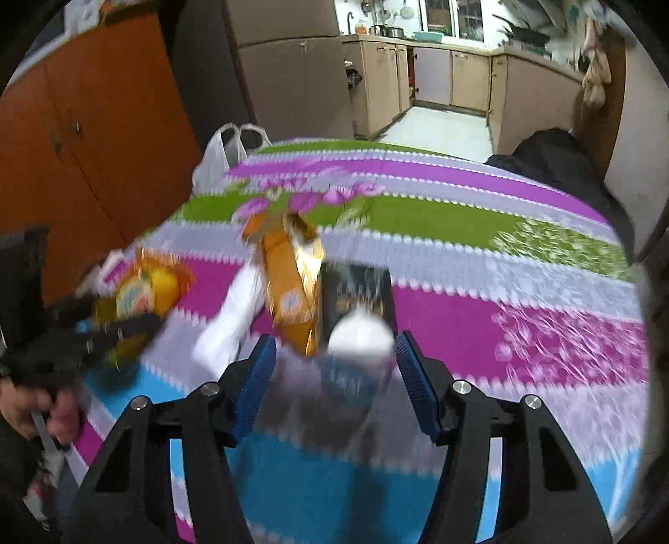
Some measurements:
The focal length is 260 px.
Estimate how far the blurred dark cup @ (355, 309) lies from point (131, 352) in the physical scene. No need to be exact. 18 cm
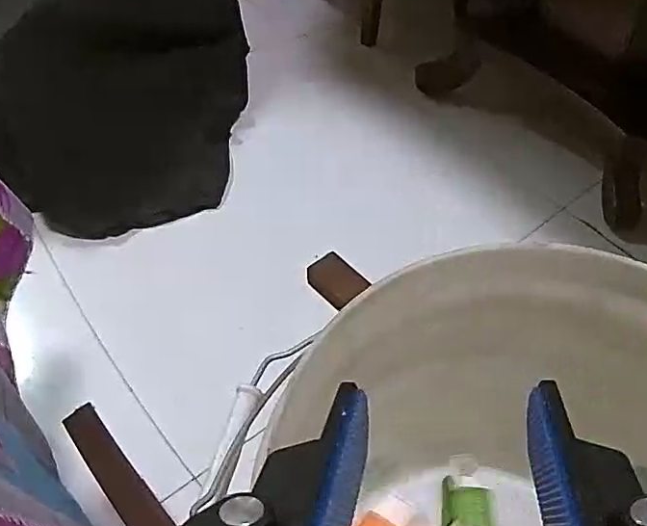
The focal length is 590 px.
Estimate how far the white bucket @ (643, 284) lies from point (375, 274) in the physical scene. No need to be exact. 64 cm
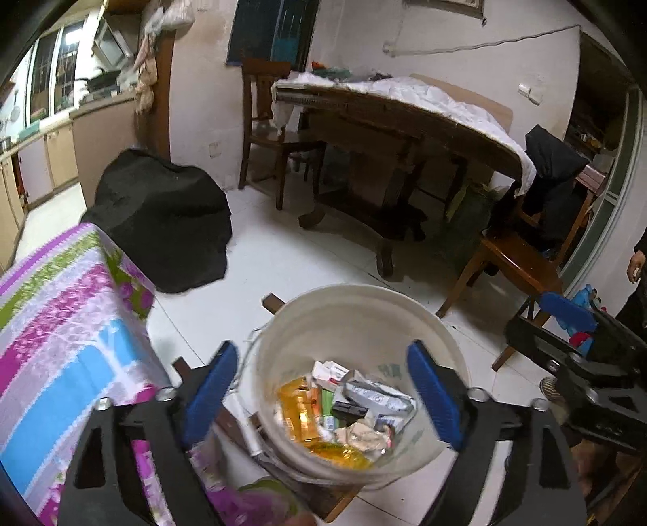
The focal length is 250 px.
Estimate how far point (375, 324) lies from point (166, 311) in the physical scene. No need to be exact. 79 cm
